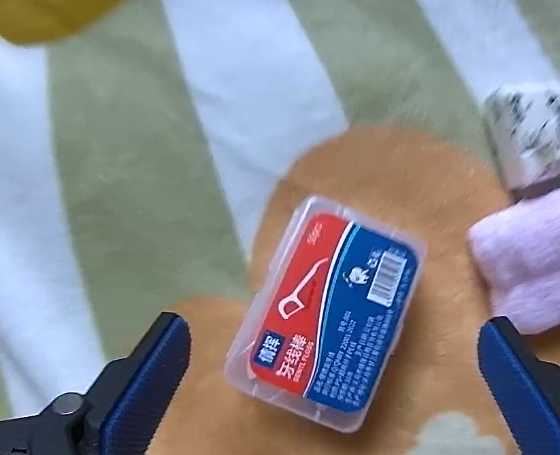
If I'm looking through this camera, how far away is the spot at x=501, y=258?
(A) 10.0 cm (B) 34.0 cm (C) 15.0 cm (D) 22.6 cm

C

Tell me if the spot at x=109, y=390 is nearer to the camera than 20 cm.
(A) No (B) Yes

B

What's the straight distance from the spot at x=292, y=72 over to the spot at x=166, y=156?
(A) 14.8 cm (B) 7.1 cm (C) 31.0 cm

B

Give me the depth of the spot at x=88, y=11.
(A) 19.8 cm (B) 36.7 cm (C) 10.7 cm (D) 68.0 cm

A

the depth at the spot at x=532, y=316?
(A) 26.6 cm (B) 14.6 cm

B

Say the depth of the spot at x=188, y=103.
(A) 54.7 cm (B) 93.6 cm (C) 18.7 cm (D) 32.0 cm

C

